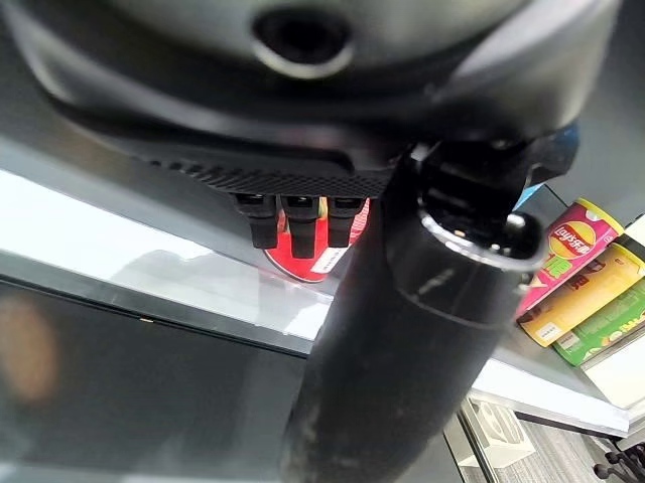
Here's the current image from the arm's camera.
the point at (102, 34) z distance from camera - 38mm
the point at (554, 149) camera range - 58mm
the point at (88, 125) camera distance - 48mm
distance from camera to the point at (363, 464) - 74mm
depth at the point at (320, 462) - 78mm
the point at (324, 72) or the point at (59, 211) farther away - the point at (59, 211)
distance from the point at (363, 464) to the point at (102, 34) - 94mm
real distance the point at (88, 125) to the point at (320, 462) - 87mm
